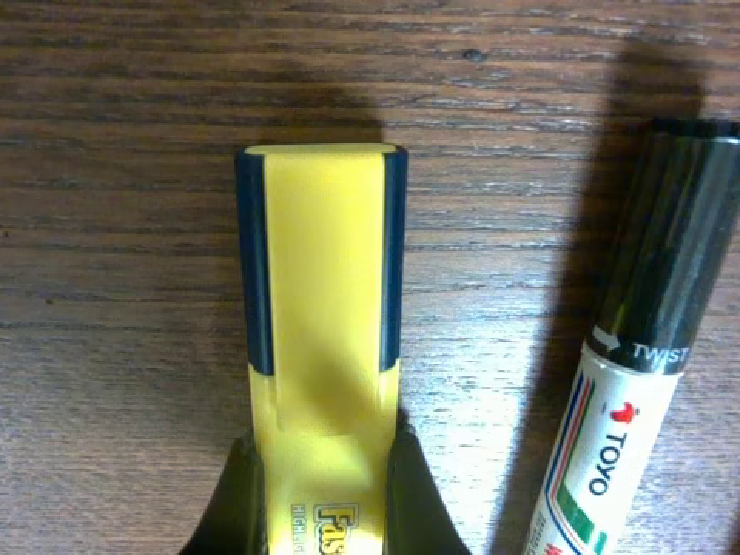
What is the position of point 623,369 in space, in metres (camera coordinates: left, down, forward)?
(-0.041, 0.015, 0.085)

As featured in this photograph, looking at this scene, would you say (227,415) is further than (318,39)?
Yes

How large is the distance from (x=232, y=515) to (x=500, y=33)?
0.08 meters

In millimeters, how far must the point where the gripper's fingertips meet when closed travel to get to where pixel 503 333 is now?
41

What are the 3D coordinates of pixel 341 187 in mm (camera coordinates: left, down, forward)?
(4, -12, 65)

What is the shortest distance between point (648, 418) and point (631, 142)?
0.05 m

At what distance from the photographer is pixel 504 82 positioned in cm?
7.9

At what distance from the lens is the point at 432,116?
7.9 cm

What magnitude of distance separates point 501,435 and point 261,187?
2.88 inches

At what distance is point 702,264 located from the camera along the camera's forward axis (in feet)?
0.26

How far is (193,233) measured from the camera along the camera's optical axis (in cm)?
8.1

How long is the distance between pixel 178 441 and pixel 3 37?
0.246 ft

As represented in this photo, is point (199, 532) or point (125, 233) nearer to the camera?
point (199, 532)

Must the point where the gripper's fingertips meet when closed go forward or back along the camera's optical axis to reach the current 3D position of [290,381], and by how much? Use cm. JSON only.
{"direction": "back", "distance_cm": 2.1}

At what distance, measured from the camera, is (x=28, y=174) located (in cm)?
7.4

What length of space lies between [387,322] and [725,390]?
80mm

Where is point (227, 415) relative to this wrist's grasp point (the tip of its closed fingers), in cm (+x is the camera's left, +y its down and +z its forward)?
(2.0, -0.8, 0.1)

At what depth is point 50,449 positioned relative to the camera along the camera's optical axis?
0.309ft

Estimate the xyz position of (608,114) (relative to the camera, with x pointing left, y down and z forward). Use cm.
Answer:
(-3.8, -2.6, 8.3)

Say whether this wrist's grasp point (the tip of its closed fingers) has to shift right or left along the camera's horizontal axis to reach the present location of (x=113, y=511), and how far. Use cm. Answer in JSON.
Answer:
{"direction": "left", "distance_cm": 4.7}

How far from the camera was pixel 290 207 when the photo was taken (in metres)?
0.07

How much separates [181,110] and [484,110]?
47 millimetres

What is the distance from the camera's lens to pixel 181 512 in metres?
0.10

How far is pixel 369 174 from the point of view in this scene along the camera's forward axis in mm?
64
